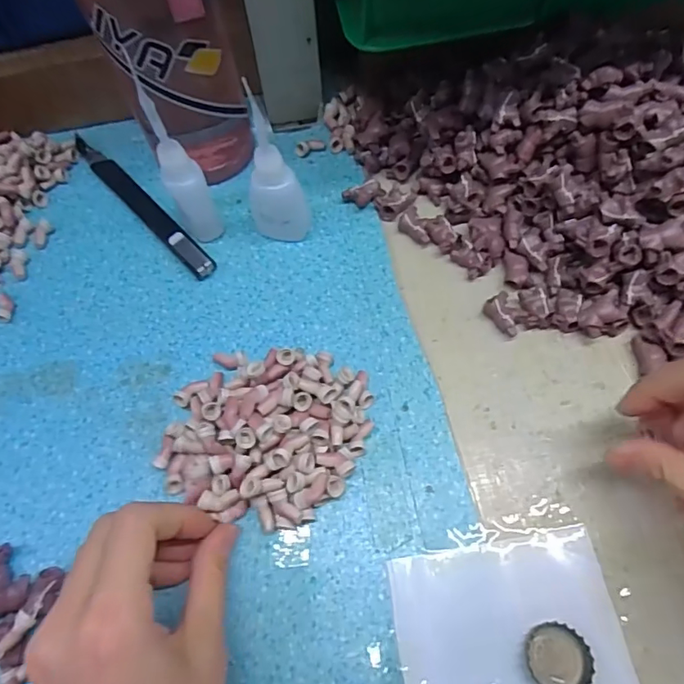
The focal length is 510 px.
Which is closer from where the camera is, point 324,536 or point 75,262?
point 324,536

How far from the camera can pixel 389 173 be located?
1.109ft

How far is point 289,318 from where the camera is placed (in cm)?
30.3

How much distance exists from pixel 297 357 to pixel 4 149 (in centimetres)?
24.7

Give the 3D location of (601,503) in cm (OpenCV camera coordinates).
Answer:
(12.9, 8.0, 25.2)

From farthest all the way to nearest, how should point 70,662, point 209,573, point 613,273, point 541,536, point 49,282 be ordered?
point 49,282, point 613,273, point 541,536, point 209,573, point 70,662

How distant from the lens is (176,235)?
31.9 centimetres

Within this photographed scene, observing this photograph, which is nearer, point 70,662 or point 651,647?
point 70,662

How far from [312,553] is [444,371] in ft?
0.391

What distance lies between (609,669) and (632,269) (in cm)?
19.4

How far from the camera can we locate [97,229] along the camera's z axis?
1.097 ft

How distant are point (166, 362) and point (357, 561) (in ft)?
0.500

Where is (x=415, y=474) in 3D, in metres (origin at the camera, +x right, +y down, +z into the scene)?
(0.038, 0.069, 0.262)

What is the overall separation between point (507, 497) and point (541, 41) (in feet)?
0.857

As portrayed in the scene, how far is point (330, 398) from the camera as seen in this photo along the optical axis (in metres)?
0.265

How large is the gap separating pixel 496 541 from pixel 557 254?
0.165 m

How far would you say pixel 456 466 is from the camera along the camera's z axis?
26.3cm

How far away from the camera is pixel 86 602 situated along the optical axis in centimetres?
18.2

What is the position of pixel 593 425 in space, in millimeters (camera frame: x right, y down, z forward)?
(133, 44, 268)

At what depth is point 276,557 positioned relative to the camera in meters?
0.249

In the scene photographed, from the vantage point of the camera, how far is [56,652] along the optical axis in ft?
0.559

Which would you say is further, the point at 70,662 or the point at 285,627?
the point at 285,627

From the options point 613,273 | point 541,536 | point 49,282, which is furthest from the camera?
point 49,282
